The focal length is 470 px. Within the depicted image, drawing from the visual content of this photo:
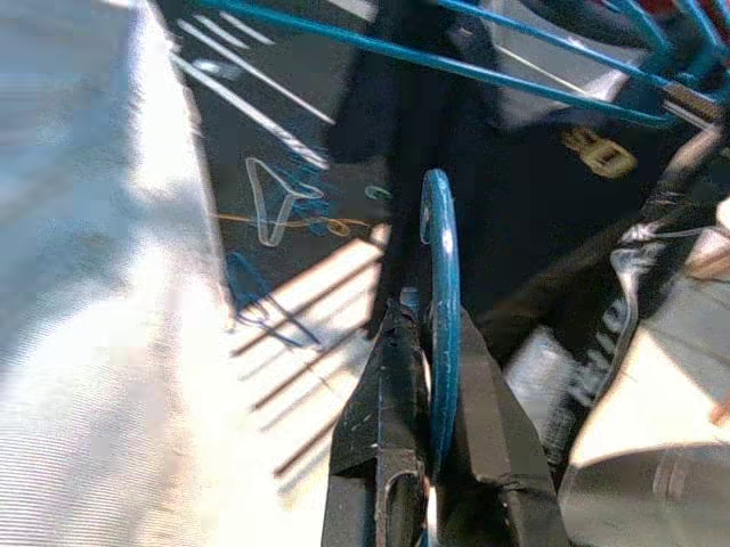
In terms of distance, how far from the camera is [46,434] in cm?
10.8

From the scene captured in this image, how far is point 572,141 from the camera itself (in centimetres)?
43.6

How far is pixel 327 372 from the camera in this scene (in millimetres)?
953

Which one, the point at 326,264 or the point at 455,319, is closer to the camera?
the point at 455,319

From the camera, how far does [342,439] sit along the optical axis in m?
0.072

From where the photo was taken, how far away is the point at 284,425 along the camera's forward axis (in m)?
0.869

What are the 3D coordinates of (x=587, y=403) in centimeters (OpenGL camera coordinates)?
(20.2, -12.0, -42.8)

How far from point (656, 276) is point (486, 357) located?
400mm

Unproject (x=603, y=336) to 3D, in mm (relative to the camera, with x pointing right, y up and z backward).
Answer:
(220, -59, -435)

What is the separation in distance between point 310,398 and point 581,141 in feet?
2.232

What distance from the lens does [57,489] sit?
105mm

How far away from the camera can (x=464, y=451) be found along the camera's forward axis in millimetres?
63

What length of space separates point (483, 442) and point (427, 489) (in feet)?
0.034

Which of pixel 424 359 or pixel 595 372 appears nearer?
pixel 424 359

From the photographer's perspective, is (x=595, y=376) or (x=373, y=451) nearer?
(x=373, y=451)

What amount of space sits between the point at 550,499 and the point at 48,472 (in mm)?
108

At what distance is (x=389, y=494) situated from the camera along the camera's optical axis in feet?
0.201

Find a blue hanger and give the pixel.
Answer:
[441, 331]
